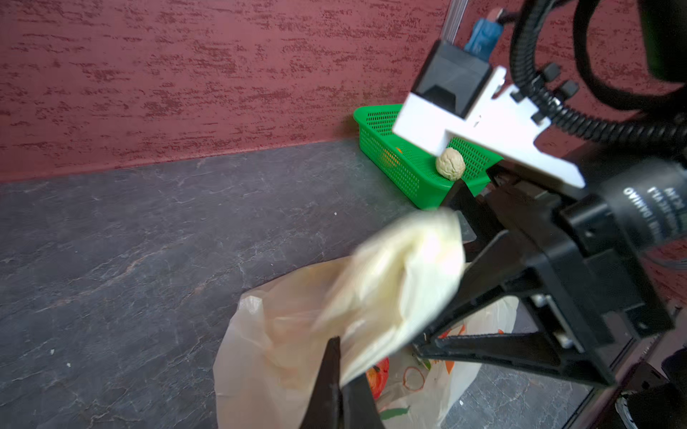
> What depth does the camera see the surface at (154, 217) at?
Around 17.4 in.
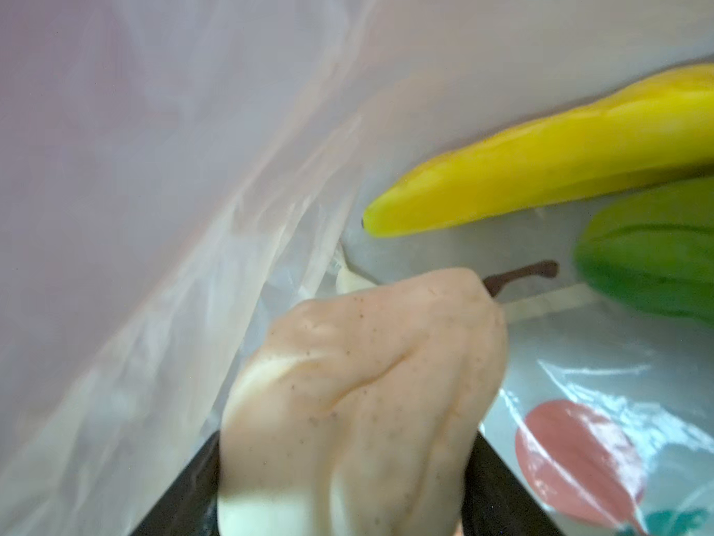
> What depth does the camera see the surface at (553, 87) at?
Around 6.2 in.
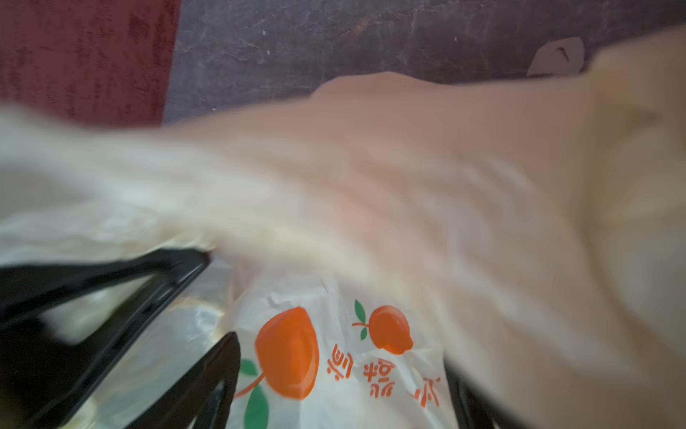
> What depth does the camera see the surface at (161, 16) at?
Around 18.8 in.
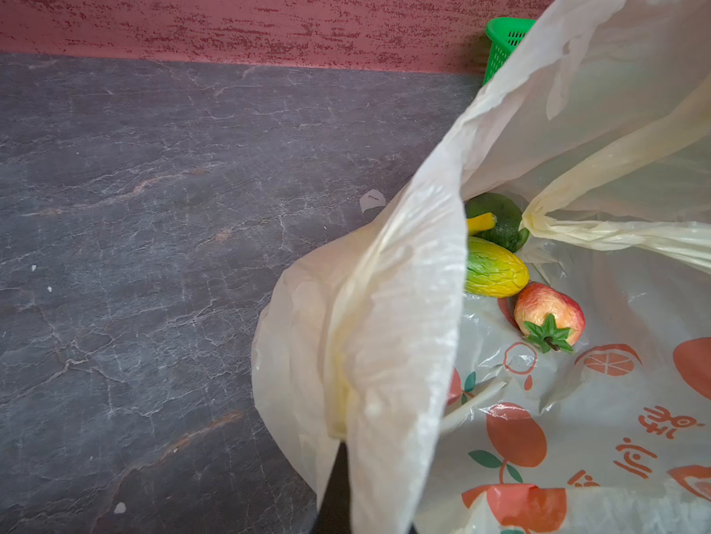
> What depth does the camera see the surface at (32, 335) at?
Around 9.6 in.
